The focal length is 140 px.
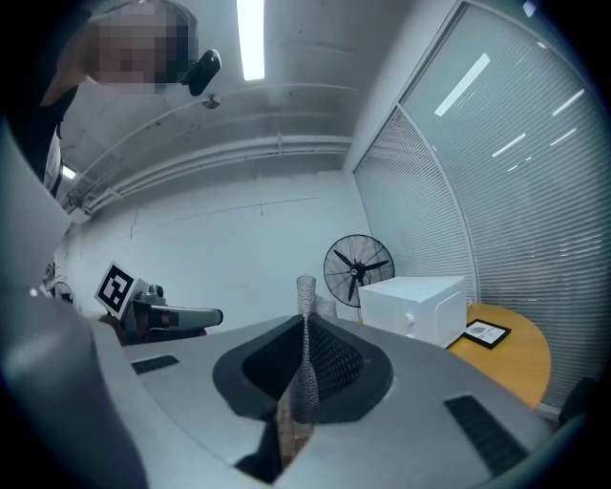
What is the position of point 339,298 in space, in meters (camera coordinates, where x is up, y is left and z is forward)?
(-0.596, -0.361, 1.524)

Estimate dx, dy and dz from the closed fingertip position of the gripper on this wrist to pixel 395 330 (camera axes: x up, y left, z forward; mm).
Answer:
(-284, -354, 357)

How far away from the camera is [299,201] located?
1.926m

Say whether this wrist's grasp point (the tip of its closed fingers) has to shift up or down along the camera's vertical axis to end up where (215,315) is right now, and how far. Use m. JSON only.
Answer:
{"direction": "down", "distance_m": 0.049}

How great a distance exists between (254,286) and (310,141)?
1934mm

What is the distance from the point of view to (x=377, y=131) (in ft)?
3.801

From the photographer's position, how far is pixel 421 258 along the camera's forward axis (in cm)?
103.6

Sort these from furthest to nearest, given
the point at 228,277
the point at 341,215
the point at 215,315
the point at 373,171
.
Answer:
the point at 341,215
the point at 228,277
the point at 373,171
the point at 215,315

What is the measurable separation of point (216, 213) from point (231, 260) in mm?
688

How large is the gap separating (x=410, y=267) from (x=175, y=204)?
3.099 meters

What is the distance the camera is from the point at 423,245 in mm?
1001

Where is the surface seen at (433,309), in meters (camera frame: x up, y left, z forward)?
(-0.215, -0.419, 0.360)

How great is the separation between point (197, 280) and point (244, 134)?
213.3cm

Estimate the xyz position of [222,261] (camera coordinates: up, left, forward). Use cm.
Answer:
(-20.9, 105.5, 166.4)

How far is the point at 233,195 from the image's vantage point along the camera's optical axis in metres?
1.830

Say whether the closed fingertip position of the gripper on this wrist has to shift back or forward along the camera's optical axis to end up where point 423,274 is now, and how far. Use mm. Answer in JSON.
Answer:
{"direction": "forward", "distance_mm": 919}

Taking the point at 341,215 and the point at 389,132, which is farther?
the point at 341,215

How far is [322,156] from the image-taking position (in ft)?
6.996

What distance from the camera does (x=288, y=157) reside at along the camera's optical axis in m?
2.058

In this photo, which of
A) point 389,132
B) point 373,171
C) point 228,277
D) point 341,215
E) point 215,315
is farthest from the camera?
point 341,215

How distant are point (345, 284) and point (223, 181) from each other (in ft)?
7.006

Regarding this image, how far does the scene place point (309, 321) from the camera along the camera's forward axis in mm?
97

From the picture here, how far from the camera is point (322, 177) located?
204.5 centimetres

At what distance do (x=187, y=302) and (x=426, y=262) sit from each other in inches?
104.94

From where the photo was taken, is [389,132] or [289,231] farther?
[289,231]

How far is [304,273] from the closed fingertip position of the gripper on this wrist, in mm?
1682
